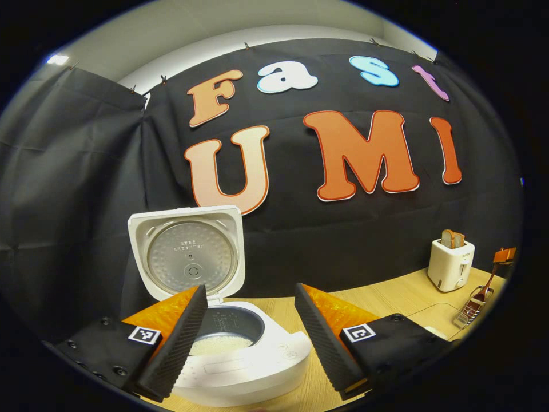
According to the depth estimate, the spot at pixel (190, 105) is 0.621 meters from the camera.
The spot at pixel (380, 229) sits 0.484 meters from the camera.
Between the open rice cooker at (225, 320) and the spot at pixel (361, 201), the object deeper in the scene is the spot at pixel (361, 201).
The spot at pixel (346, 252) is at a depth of 0.517 meters.
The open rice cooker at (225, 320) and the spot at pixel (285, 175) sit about 0.453 meters from each other.
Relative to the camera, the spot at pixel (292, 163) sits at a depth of 0.493 meters.
